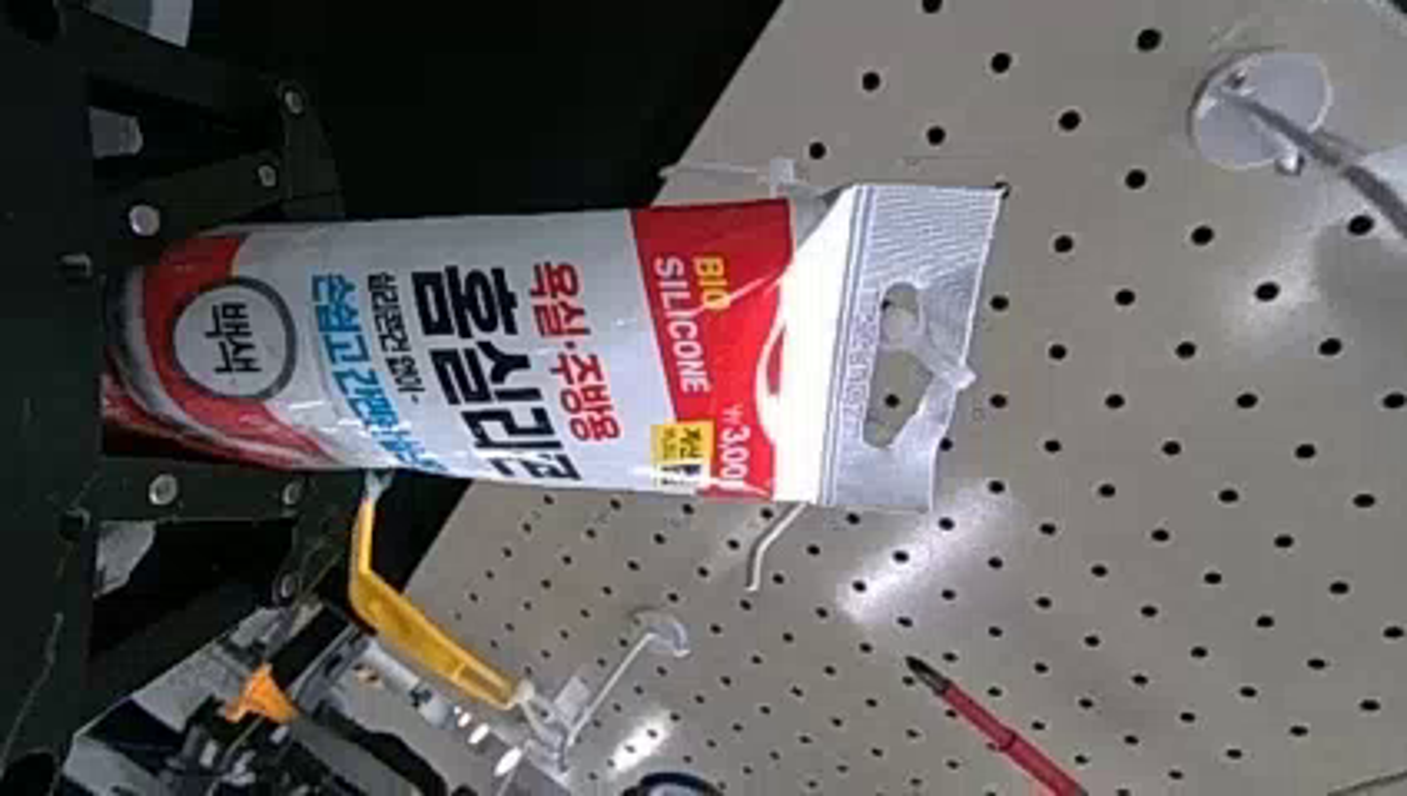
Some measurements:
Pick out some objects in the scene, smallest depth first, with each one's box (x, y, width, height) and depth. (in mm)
white pegboard hook: [1191, 53, 216, 186], 211 mm
red screwdriver: [906, 657, 179, 139], 248 mm
yellow plastic tool: [348, 491, 170, 219], 321 mm
white pegboard hook: [747, 504, 56, 90], 354 mm
white pegboard hook: [554, 610, 136, 156], 406 mm

